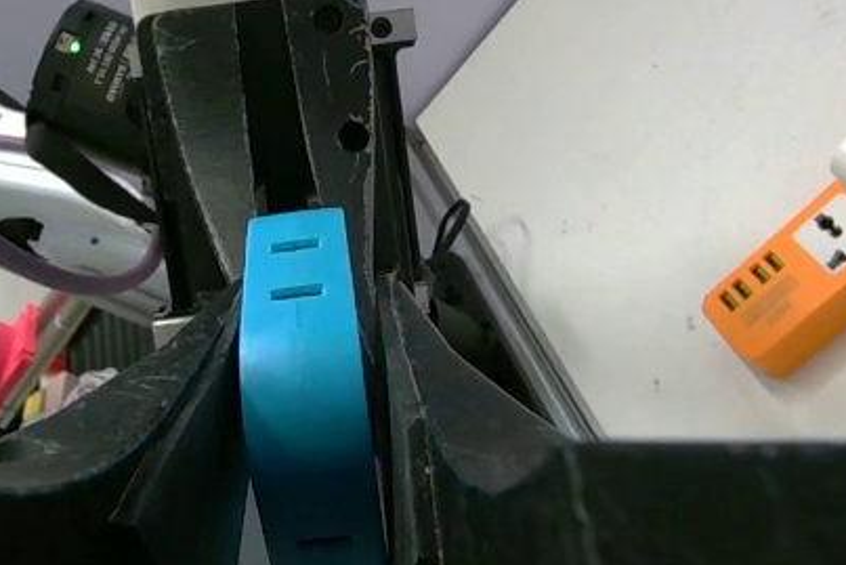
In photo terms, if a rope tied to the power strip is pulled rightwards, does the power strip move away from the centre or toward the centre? away from the centre
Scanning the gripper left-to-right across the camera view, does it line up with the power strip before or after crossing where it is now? after
